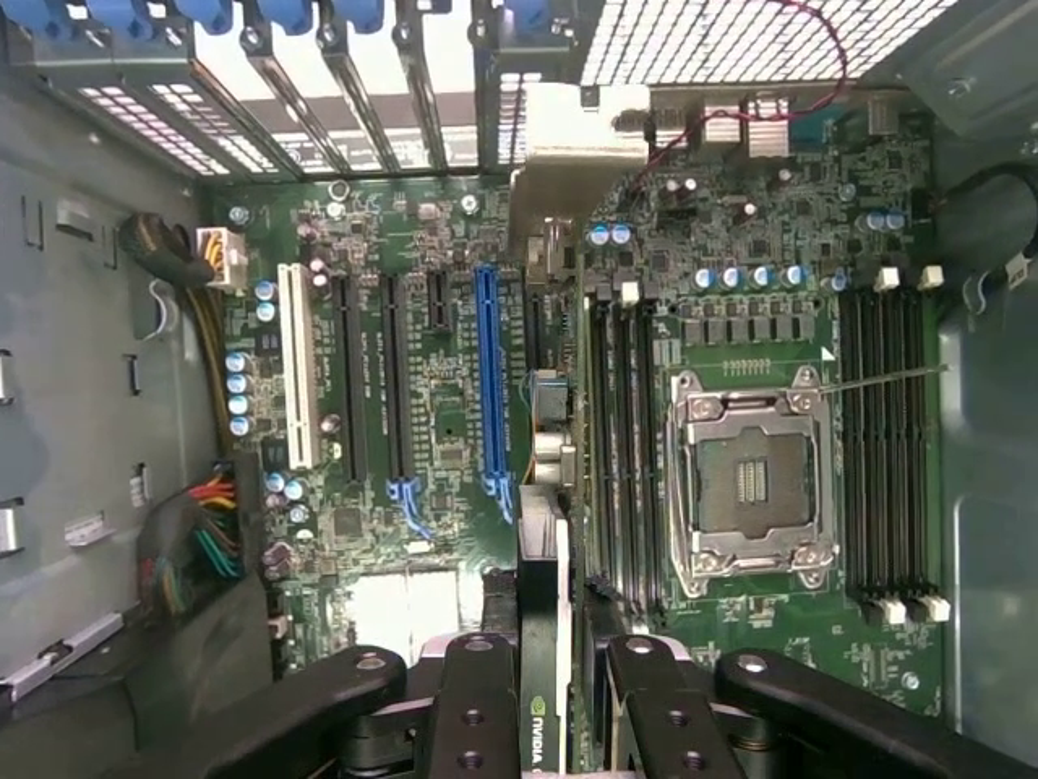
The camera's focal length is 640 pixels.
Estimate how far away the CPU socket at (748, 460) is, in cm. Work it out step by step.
True size: about 8.3 cm
Edge pixels: (744, 390), (755, 573)
Apparent size = sqrt((755 - 744)^2 + (573 - 390)^2) = 183 px
Depth = focal length * true size / apparent size = 640 * 8.3 / 183 = 29.0 cm
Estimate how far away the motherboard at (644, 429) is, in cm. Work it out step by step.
True size: about 30.4 cm
Edge pixels: (258, 454), (932, 412)
Apparent size = sqrt((932 - 258)^2 + (454 - 412)^2) = 675 px
Depth = focal length * true size / apparent size = 640 * 30.4 / 675 = 28.8 cm
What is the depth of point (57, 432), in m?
0.181
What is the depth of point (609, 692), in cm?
10.5
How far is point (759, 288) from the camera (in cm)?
28.3
